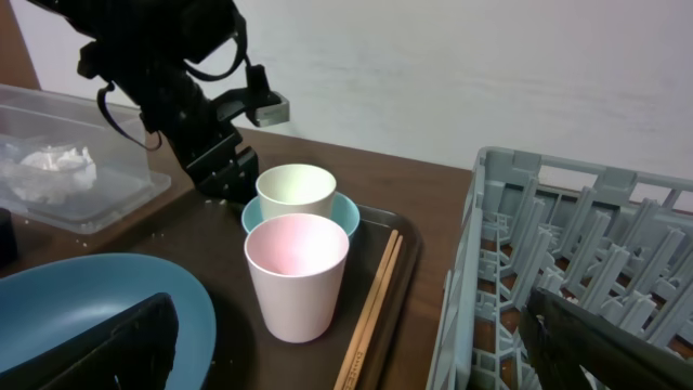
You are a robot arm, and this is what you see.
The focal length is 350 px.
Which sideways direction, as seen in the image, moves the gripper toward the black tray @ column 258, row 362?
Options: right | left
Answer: left
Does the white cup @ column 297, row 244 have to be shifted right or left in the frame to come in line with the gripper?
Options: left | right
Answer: right
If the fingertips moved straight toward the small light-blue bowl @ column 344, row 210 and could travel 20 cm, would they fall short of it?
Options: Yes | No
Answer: Yes
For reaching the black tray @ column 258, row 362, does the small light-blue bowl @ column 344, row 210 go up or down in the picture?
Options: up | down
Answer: down
